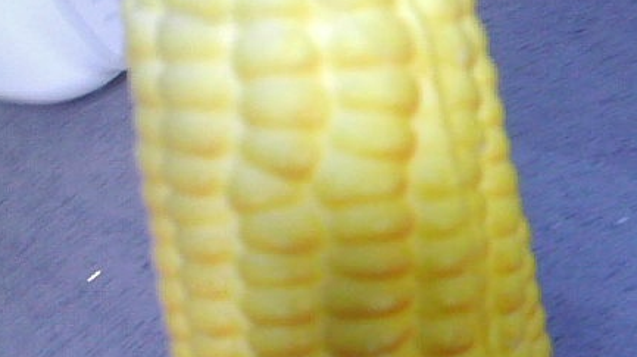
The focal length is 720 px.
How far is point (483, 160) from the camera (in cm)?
8.2
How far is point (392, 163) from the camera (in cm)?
7.5
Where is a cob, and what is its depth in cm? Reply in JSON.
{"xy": [342, 231], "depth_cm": 7.5}
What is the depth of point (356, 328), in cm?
7.7
